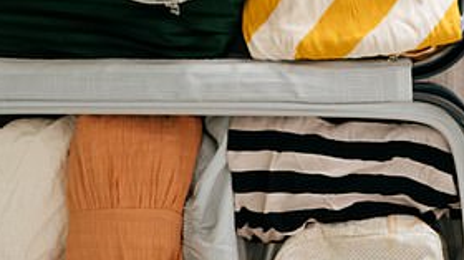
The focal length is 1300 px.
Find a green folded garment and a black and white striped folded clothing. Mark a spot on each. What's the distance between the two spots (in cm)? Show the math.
Green folded garment: pixel (35, 4), depth ≈ 147.6 cm
Black and white striped folded clothing: pixel (335, 173), depth ≈ 150.6 cm
Difference across the image ≈ 39.6 cm
Depth difference = 150.6 - 147.6 = 3.0 cm
Straight-line distance = √(difference across the image² + depth difference²) = √(39.6² + 3.0²) = 39.7 cm
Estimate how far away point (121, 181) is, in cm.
148.4
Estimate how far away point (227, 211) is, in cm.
151.7
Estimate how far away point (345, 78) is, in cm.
145.2
